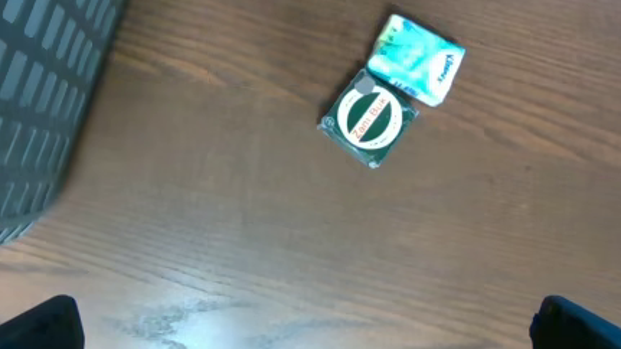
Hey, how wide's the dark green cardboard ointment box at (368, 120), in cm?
6.3 centimeters

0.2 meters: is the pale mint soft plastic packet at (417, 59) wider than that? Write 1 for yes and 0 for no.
0

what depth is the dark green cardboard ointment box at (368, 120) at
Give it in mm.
401 millimeters

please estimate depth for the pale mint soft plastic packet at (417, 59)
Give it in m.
0.401 meters

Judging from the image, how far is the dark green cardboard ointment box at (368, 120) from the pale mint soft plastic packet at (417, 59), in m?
0.067 meters

